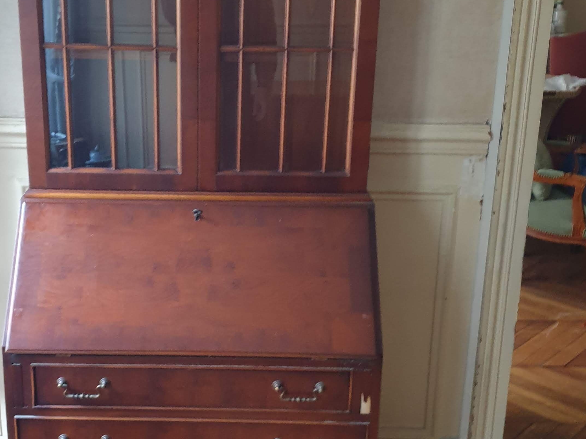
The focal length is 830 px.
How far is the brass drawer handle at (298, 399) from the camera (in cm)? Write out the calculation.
Endpoints: (271, 387), (325, 389)
Actual span ~ 11.1 cm
Span in pixels = sqrt((325 - 271)**2 + (389 - 387)**2) = 54 px
Depth = focal length * actual span / span in pixels = 830 * 11.1 / 54 = 170.6 cm
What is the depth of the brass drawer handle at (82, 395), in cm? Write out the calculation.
Endpoints: (56, 384), (108, 385)
Actual span ~ 10.9 cm
Span in pixels = sqrt((108 - 56)**2 + (385 - 384)**2) = 52 px
Depth = focal length * actual span / span in pixels = 830 * 10.9 / 52 = 174.0 cm
